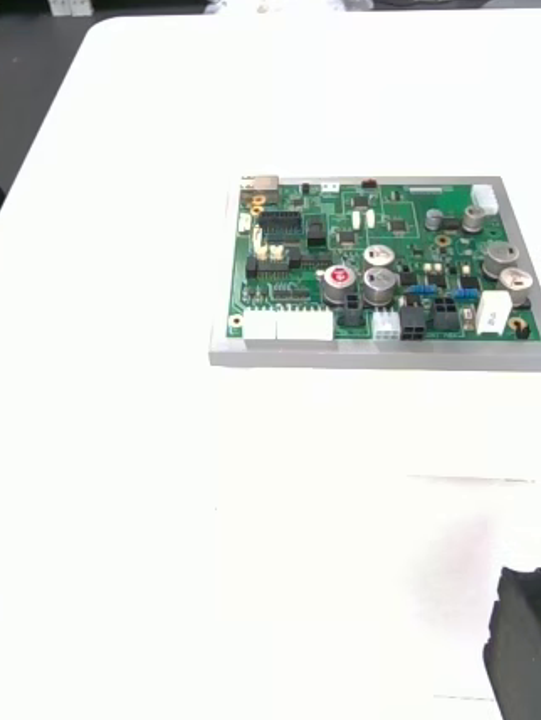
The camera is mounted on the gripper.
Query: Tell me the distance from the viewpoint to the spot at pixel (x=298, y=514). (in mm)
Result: 476 millimetres
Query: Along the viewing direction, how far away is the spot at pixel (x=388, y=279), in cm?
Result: 39.9 centimetres
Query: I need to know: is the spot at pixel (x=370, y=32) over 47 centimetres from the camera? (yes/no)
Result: yes
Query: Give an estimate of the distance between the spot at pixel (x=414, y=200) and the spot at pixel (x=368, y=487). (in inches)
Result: 8.2 inches
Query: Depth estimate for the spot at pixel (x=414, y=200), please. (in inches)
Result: 18.3 inches
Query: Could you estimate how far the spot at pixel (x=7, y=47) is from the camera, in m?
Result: 2.264 metres
